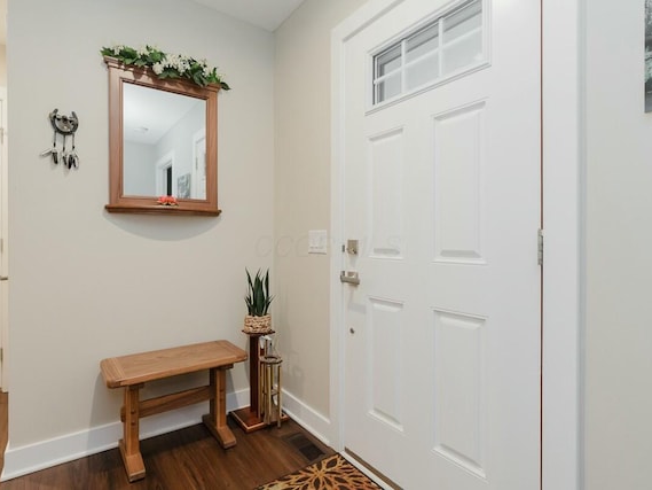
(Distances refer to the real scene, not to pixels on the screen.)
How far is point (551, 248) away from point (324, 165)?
1.30 metres

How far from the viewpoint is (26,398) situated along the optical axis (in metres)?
1.80

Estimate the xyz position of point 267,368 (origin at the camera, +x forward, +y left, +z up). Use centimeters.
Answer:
(216, 36, -76)

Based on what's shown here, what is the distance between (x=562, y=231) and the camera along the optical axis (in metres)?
1.05

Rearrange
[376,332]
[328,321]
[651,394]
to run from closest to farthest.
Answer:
[651,394] < [376,332] < [328,321]

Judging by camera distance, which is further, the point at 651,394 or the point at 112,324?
the point at 112,324

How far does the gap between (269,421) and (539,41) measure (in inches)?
90.3

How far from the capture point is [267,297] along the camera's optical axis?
231 cm

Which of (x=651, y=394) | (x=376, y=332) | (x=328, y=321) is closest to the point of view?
(x=651, y=394)

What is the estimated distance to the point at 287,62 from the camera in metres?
2.41

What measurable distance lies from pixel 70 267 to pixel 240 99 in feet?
4.84

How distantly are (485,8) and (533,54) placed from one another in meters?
0.29

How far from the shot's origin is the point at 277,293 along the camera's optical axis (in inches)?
100

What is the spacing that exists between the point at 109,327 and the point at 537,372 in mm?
2118

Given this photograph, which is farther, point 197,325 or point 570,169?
point 197,325

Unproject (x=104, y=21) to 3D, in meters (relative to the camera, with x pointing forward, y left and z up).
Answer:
(1.97, 1.25, 1.26)

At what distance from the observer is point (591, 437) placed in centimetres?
101

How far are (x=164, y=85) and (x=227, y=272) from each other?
123 centimetres

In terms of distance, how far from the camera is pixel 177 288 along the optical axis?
2220mm

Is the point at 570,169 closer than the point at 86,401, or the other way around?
the point at 570,169

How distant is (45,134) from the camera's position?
1.83 meters

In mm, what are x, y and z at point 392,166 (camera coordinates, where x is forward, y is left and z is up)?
(1630, -310, 364)

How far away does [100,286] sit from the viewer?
78.2 inches
